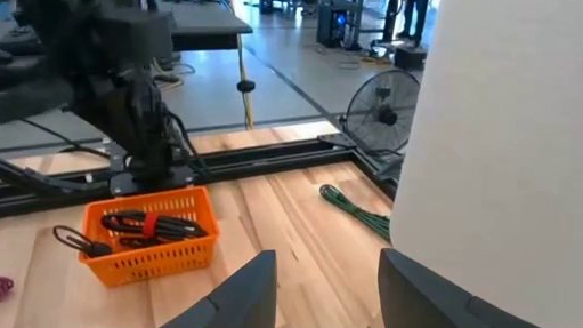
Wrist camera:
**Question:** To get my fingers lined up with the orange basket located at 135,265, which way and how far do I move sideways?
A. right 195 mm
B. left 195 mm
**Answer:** B

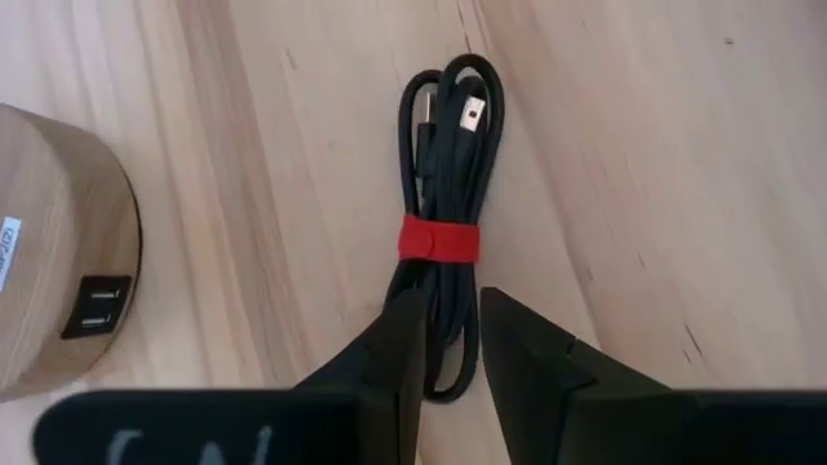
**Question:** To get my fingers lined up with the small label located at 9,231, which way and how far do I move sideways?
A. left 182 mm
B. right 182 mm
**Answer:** A

